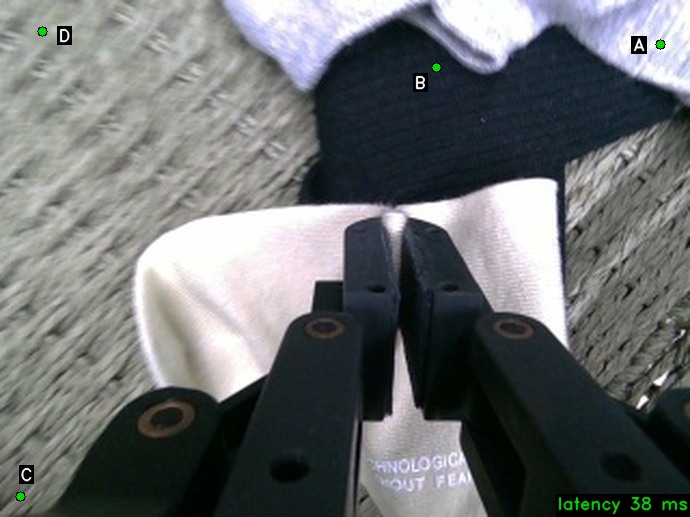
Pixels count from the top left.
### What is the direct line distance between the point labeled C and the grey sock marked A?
~8.4 inches

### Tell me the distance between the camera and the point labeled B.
~4.5 inches

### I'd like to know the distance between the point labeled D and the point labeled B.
~4.0 inches

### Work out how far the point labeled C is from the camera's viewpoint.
~5.4 inches

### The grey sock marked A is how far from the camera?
~4.5 inches

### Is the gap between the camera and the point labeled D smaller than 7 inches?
Yes

